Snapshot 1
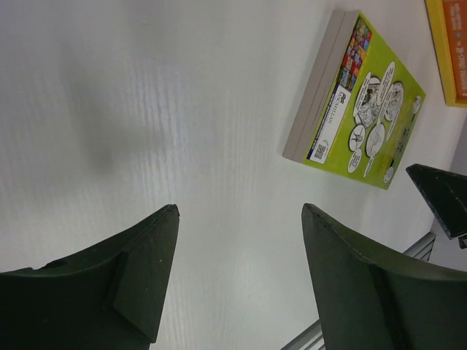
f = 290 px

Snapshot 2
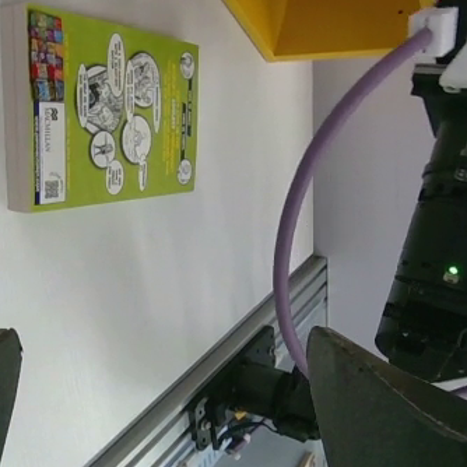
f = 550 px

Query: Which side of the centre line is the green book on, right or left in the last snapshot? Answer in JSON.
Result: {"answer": "left"}
